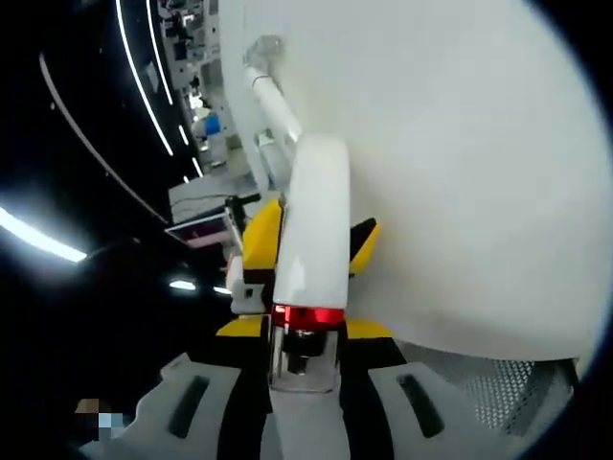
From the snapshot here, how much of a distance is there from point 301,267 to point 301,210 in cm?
3.4

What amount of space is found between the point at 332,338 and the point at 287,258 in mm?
50

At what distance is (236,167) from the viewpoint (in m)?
3.541

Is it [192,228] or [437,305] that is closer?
[437,305]

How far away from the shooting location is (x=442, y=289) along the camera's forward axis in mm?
100

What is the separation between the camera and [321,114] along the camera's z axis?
163 millimetres

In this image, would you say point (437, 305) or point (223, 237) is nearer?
point (437, 305)

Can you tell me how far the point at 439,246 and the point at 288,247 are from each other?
0.284ft

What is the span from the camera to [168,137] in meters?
4.052

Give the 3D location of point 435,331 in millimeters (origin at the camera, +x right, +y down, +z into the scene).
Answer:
(96, 73, 111)

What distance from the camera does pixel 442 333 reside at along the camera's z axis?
10.5 centimetres

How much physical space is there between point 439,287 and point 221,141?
3469 millimetres

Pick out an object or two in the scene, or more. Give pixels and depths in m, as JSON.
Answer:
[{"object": "worktop", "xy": [460, 172], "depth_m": 0.070}]

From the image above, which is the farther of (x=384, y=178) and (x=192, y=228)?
(x=192, y=228)

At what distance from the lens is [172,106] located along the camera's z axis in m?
3.604

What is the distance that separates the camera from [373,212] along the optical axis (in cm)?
14.9

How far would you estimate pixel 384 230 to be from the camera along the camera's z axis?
143 mm

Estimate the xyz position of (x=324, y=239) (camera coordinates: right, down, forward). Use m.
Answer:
(0.012, 0.005, 0.114)
